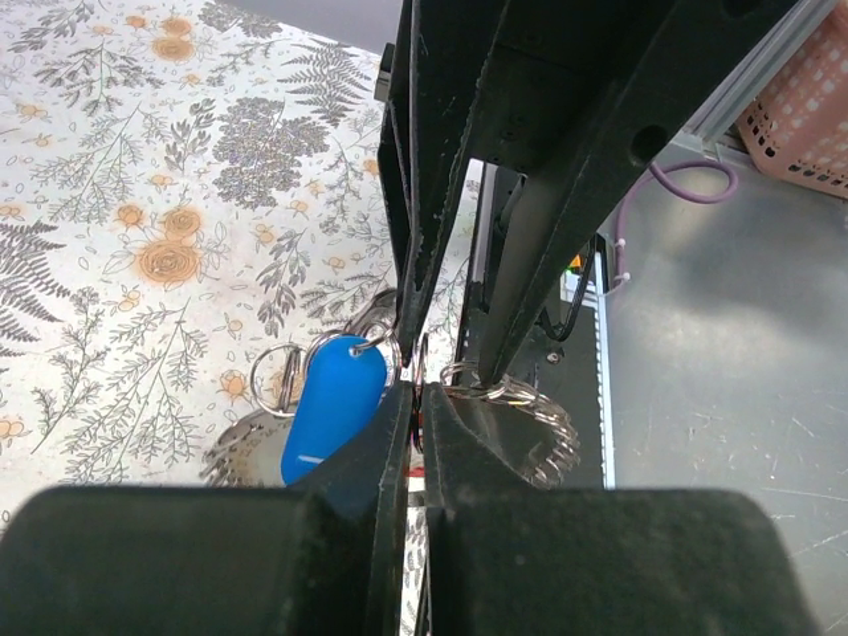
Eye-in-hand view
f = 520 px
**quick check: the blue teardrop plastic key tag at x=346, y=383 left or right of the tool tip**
left

